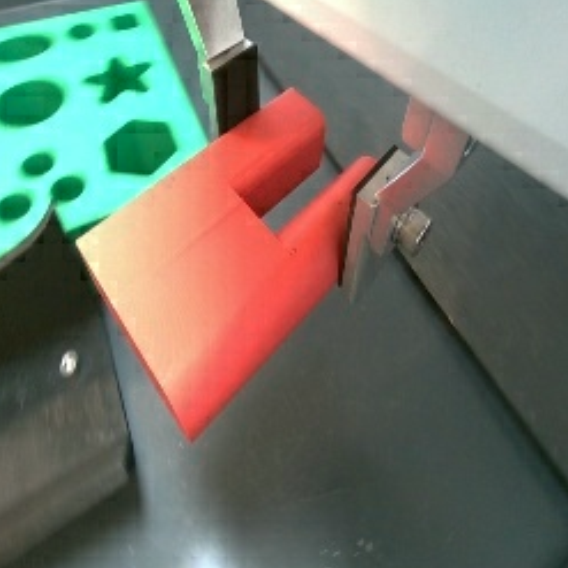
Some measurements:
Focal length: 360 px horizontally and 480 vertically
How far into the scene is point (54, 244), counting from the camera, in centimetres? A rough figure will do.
about 19 centimetres
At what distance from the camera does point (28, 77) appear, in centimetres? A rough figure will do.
about 28 centimetres
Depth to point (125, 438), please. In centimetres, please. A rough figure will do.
about 19 centimetres
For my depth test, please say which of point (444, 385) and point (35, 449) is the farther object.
point (444, 385)
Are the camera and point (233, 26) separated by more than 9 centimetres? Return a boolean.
true
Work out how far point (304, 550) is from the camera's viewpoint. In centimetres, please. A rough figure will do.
about 18 centimetres
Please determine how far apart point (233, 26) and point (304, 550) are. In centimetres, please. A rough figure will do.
about 18 centimetres
